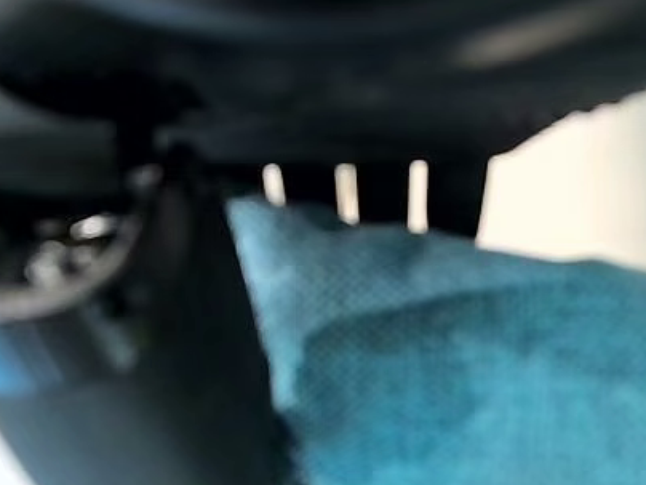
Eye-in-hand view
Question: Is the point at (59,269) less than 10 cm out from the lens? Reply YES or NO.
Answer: YES.

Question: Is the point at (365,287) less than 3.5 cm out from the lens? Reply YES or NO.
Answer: NO.

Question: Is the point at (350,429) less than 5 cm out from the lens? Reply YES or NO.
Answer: NO.

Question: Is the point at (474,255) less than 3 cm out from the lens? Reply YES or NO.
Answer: NO.

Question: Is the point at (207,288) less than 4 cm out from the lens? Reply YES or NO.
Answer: NO.

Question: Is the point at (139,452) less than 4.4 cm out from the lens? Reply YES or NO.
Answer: NO.

